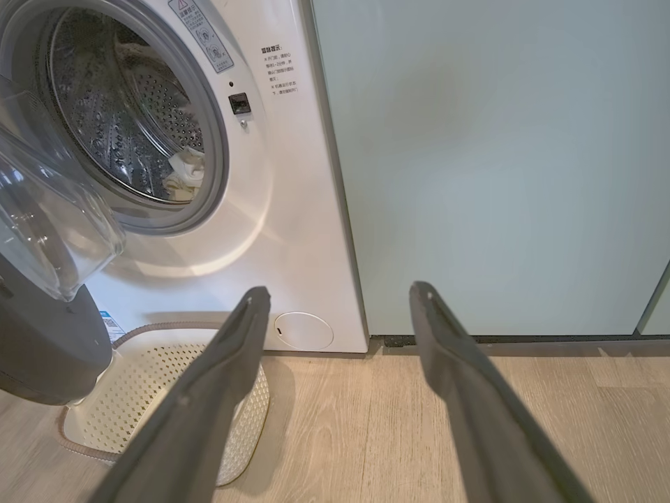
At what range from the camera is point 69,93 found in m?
0.575

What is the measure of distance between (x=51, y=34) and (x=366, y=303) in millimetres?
580

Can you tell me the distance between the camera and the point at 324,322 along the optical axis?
0.591 metres

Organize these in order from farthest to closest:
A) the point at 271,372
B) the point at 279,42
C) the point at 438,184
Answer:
the point at 271,372 > the point at 438,184 > the point at 279,42

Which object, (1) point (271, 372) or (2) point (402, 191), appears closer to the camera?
(2) point (402, 191)

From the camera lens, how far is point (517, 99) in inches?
13.13

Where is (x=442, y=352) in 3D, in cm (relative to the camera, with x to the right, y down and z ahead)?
(2.4, 2.3, 7.7)

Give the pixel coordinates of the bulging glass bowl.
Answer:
(13, 181)

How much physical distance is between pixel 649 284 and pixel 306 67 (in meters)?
0.525

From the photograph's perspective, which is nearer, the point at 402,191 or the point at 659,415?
the point at 402,191

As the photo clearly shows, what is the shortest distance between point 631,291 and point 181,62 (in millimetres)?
648

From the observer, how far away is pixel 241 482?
1.671 feet

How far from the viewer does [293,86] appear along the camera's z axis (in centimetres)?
35.8

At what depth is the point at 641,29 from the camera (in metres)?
0.282

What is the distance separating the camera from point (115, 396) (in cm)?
58.6

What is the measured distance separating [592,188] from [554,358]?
1.134ft

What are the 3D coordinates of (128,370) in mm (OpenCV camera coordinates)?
(-376, 216, 612)

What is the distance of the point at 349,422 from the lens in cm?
55.7
